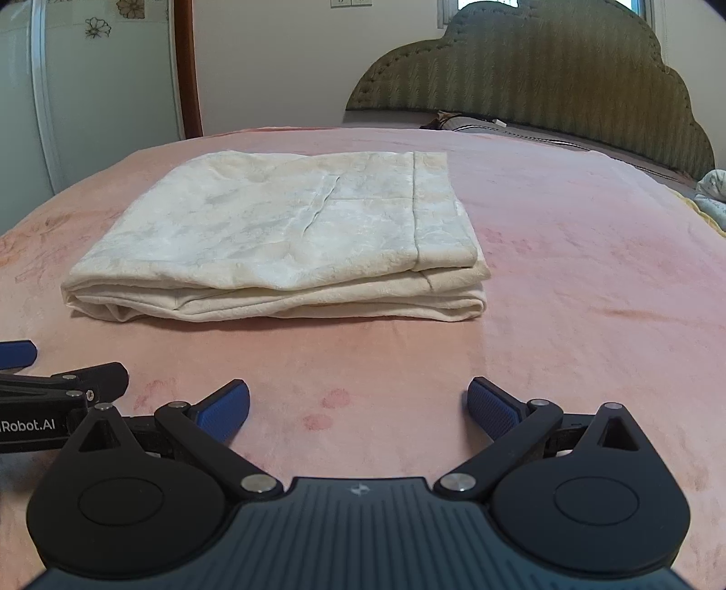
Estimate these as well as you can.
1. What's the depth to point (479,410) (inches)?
Maybe 4.7 in.
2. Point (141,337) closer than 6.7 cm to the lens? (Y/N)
N.
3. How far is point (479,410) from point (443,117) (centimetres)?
That's roughly 126.7 cm.
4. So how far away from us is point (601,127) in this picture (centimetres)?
106.1 cm from the camera.
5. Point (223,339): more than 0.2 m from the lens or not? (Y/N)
N.
